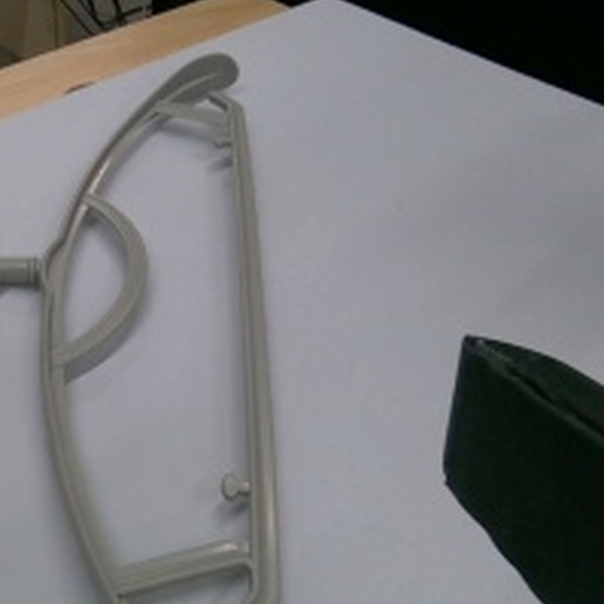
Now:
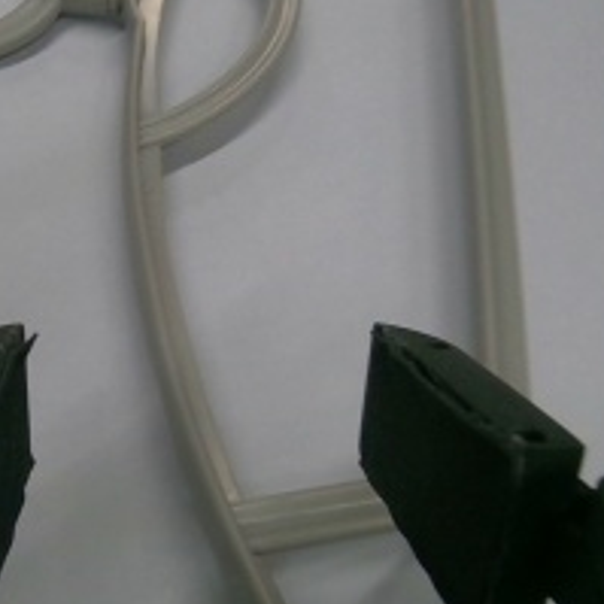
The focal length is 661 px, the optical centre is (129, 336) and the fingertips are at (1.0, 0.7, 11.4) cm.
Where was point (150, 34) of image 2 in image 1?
[55, 295]
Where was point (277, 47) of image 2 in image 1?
[136, 293]
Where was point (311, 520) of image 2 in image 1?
[155, 573]
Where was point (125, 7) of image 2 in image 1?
[39, 279]
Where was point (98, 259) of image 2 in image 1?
[28, 437]
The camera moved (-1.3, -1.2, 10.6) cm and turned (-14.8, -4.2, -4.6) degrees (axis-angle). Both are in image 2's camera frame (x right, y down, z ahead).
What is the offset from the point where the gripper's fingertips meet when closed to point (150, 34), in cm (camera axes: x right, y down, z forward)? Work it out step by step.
Same point in image 1: (55, 295)
Lens distortion: small
With the camera's turn undone = (55, 295) rotated by (14.8, 4.2, 4.6) degrees = (112, 113)
Disparity in y = 113 - 34 = 79 px
Pixels from centre = 113 - 336 = -223 px
Depth = (focal length * move down - pixels from centre * move ahead) / disparity = (661 * (-1.2) - (-223) * 10.6) / 79 = (-793.2 - (-2363.8)) / 79 = 1570.6 / 79 = 19.9 cm
Right of the camera = (x - centre x) * depth / focal length = (150 - 129) * 19.9 / 661 = 0.6 cm
Down from the camera = (y - centre y) * depth / focal length = (34 - 336) * 19.9 / 661 = -9.1 cm
Offset = (right, down, depth) - fingertips = (0.6, -9.1, 19.9) - (1.0, 0.7, 11.4) = (-0.4, -9.8, 8.5) cm
Would the fingertips close on that exact spot? no
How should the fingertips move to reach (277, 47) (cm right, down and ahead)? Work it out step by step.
Same point in image 1: (136, 293)
Lens distortion: small
With the camera's turn undone = (136, 293) rotated by (14.8, 4.2, 4.6) degrees = (197, 117)
Disparity in x = 197 - 277 = -80 px
Pixels from centre = 197 - 129 = 68 px
Depth = (focal length * move right - pixels from centre * move ahead) / disparity = (661 * (-1.3) - 68 * 10.6) / (-80) = (-859.3 - 720.8) / (-80) = -1580.1 / (-80) = 19.8 cm
Right of the camera = (x - centre x) * depth / focal length = (277 - 129) * 19.8 / 661 = 4.4 cm
Down from the camera = (y - centre y) * depth / focal length = (47 - 336) * 19.8 / 661 = -8.7 cm
Offset = (right, down, depth) - fingertips = (4.4, -8.7, 19.8) - (1.0, 0.7, 11.4) = (3.4, -9.4, 8.4) cm
Would the fingertips close on that exact spot? no
